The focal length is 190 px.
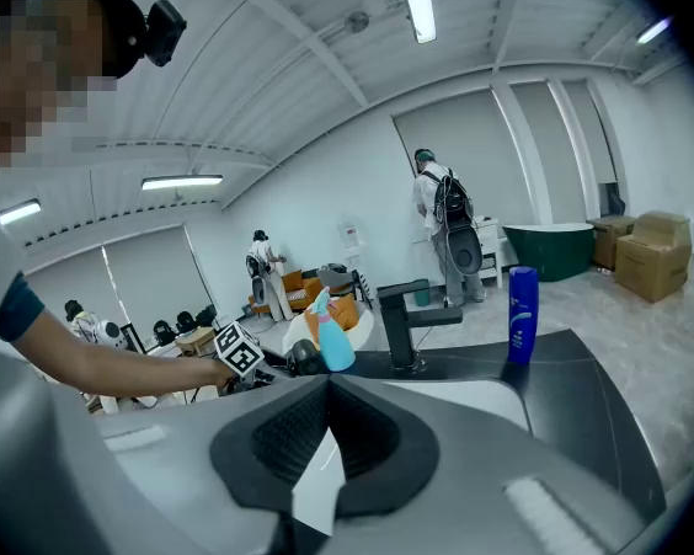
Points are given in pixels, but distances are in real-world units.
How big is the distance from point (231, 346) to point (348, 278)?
200.8 centimetres

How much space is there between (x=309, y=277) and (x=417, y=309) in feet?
6.97

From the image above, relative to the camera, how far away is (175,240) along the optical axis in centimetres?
298.5

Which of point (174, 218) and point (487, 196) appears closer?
point (487, 196)

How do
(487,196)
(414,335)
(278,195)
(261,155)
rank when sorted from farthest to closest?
(278,195) → (261,155) → (487,196) → (414,335)

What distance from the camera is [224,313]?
372.1 cm

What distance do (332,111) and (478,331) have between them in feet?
10.96

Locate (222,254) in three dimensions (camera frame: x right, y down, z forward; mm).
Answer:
(-2939, -572, 3813)

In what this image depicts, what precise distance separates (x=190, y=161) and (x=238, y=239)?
2469 mm

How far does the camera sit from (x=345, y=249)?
2.91 metres

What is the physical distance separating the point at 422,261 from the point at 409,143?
5.743ft

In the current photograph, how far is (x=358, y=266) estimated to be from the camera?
2.87 m

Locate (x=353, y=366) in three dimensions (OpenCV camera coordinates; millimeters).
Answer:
(20, 229, 453)

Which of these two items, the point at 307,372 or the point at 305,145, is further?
the point at 305,145

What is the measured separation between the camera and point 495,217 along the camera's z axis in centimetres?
225.8

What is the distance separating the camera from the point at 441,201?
1557 mm

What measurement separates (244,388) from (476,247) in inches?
79.04

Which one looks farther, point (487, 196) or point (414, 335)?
point (487, 196)

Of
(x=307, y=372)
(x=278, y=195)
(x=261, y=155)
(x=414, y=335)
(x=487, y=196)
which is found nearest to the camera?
(x=307, y=372)

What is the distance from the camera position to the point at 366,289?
2.52m

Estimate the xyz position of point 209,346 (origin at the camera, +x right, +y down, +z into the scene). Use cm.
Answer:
(-247.1, 125.8, 272.7)

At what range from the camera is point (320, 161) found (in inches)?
109.39

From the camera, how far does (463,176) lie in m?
2.25
